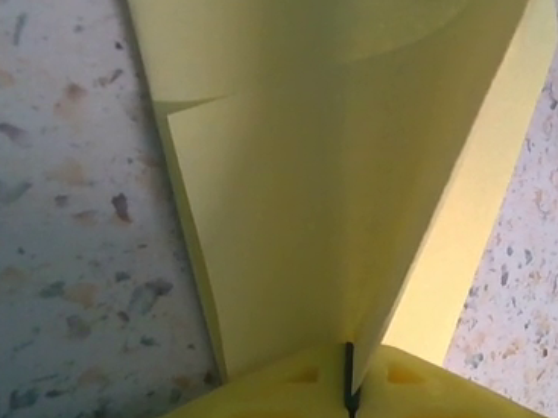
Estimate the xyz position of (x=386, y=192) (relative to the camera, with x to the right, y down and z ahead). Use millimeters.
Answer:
(19, -3, 101)

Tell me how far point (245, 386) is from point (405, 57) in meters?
0.060

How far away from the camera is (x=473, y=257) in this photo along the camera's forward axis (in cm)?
11.9

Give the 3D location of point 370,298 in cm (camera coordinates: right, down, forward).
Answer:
(1.5, 1.5, 10.0)

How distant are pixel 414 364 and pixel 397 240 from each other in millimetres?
26

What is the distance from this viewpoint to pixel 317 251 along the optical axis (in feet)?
0.307

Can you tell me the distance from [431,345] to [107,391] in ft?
0.205

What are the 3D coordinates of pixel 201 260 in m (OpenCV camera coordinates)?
(-0.010, 0.007, 0.082)

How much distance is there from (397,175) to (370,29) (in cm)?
2.5

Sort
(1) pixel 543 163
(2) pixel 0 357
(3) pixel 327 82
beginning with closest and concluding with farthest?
(2) pixel 0 357 < (3) pixel 327 82 < (1) pixel 543 163

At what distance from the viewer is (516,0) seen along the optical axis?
10.4 cm

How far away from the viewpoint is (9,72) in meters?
0.067

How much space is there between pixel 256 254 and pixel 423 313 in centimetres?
4.2

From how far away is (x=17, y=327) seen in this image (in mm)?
71

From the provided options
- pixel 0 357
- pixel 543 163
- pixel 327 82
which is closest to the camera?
pixel 0 357

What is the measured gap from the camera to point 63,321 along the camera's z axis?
0.074 m

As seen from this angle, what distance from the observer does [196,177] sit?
8.1 cm

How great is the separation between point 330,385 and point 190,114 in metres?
0.040

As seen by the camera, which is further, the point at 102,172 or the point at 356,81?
the point at 356,81

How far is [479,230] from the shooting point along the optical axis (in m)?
0.120

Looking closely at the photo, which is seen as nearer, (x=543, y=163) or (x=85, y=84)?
(x=85, y=84)

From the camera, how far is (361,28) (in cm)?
9.5

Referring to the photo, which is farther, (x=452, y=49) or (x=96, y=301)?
(x=452, y=49)
